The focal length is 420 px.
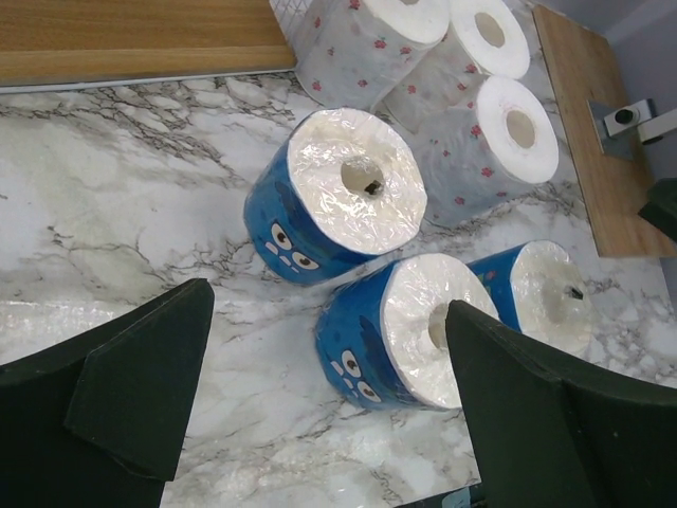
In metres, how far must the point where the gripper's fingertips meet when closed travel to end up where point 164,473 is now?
0.069

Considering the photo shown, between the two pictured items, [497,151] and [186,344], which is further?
[497,151]

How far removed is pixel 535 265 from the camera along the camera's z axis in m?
0.355

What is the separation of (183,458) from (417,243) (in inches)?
11.27

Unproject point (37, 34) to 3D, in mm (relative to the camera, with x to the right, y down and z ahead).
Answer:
(-214, -158, 289)

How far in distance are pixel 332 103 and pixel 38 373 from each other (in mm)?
386

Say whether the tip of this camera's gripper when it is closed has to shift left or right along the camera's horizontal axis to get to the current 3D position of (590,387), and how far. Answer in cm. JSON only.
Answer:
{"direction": "right", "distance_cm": 4.9}

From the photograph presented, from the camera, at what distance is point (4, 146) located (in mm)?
273

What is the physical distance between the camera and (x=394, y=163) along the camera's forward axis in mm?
302

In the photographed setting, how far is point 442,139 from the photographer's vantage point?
1.275ft

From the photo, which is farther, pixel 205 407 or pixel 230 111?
pixel 230 111

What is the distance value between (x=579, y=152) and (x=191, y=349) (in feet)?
2.276

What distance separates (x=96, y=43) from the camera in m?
0.307

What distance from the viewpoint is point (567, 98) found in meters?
0.672

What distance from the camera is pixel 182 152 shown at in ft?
1.091

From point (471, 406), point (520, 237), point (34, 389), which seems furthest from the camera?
point (520, 237)

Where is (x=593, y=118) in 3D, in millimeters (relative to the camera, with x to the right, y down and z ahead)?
(422, -236, 685)

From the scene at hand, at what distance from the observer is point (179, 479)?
27.4 centimetres

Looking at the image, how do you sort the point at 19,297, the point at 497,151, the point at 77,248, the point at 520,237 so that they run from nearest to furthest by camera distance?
1. the point at 19,297
2. the point at 77,248
3. the point at 497,151
4. the point at 520,237

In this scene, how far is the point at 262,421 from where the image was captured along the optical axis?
0.311 metres

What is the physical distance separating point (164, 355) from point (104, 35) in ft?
1.018

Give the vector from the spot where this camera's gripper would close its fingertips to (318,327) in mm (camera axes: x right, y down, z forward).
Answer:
(-12, 38, 194)

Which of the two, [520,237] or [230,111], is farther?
[520,237]

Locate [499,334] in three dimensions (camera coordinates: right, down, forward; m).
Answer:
(0.040, 0.019, 0.105)

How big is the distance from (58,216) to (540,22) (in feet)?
2.526

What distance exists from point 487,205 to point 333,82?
0.622 ft

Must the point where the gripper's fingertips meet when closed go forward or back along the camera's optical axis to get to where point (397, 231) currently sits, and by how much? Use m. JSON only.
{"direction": "forward", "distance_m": 0.137}
